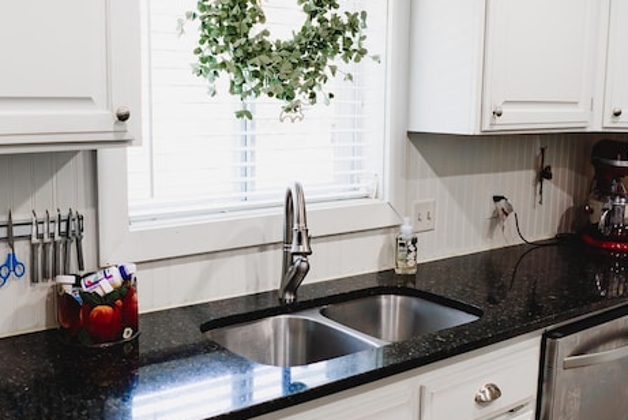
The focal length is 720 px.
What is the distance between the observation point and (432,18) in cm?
222

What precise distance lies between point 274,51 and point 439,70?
586 mm

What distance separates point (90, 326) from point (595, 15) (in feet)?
6.03

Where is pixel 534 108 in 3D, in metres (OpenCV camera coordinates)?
(0.67, -0.31, 2.25)

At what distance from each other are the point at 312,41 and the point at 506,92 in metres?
0.61

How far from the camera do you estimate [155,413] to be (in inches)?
50.4

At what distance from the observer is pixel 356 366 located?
1.53 m

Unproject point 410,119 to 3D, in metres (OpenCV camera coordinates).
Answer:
(0.31, -0.29, 2.33)

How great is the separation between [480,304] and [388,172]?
0.53 metres

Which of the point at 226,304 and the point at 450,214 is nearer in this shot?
the point at 226,304

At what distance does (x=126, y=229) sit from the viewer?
5.76 ft

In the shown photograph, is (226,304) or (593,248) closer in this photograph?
(226,304)

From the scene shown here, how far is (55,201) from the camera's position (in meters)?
1.65

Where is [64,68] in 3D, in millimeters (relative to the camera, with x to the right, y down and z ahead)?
(-467, -264, 1327)

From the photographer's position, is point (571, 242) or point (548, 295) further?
point (571, 242)

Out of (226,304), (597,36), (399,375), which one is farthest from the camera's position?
(597,36)

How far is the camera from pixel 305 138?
7.11 ft

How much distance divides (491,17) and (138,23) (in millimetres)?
1087

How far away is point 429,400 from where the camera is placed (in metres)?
1.68

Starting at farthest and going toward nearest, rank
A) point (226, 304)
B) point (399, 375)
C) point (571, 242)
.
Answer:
point (571, 242)
point (226, 304)
point (399, 375)

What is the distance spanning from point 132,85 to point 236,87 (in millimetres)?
478

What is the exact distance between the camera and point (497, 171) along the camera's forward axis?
265 cm

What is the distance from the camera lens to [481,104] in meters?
2.12
